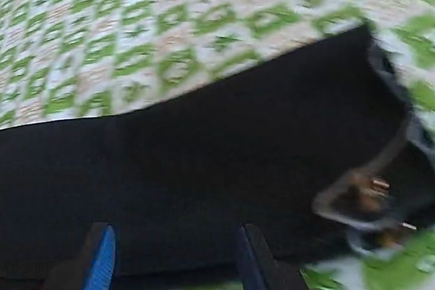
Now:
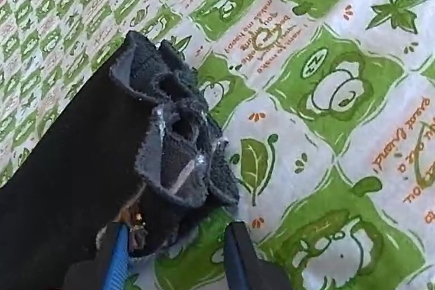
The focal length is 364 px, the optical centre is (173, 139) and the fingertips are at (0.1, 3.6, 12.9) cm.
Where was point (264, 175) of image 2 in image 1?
out of view
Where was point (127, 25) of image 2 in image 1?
[295, 3]
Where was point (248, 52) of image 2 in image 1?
out of view
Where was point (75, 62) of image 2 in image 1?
[212, 12]
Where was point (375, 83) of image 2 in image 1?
out of view
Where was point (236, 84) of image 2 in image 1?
out of view
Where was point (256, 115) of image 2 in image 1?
out of view
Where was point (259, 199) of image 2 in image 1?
out of view
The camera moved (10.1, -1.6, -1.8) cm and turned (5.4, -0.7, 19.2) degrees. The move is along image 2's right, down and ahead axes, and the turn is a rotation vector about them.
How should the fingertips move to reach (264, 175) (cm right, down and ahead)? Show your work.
Same point in image 1: out of view, so can't triangulate
Depth by eye ~ 12.5 cm
Right of the camera = (x - centre x) * depth / focal length = (264 - 173) * 12.5 / 364 = 3.1 cm
Down from the camera = (y - centre y) * depth / focal length = (175 - 139) * 12.5 / 364 = 1.2 cm
From the fingertips = (right, down, depth) - fingertips = (3.1, 1.2, 12.5) - (0.1, 3.6, 12.9) = (3.0, -2.4, -0.4) cm
Between the fingers? no
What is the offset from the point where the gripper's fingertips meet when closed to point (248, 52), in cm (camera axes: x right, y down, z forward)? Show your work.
Same point in image 1: out of view, so can't triangulate
Depth by eye ~ 16.1 cm
Right of the camera ~ 3.4 cm
Down from the camera ~ -4.0 cm
From the fingertips = (right, down, depth) - fingertips = (3.4, -4.0, 16.1) - (0.1, 3.6, 12.9) = (3.3, -7.6, 3.2) cm
Between the fingers? no
